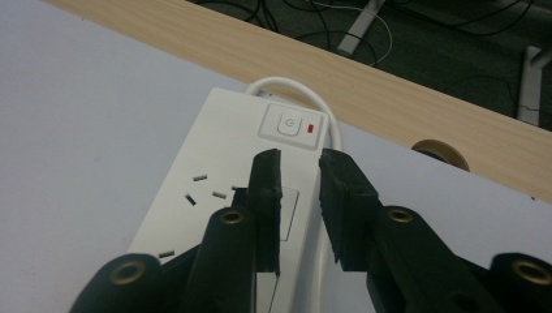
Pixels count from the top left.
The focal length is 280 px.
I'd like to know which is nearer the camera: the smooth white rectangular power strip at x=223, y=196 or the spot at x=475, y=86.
The smooth white rectangular power strip at x=223, y=196

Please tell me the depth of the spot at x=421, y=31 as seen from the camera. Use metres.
Approximately 1.292 m

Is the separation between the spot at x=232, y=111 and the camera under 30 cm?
Yes

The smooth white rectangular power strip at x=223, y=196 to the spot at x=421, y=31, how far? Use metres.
Approximately 1.458 m

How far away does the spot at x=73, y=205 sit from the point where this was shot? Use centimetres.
Approximately 17.6 cm

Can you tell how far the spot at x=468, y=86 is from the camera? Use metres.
Approximately 1.133 m

